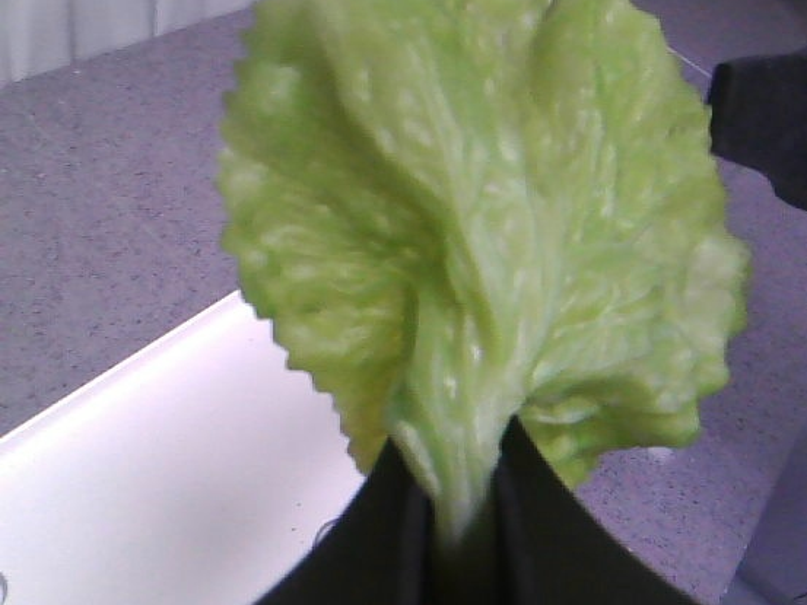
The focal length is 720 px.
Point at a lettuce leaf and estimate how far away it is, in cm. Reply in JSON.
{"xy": [469, 181], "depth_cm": 9.7}
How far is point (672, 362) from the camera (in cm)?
12.0
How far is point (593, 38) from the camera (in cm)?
10.8
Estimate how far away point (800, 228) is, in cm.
77.0
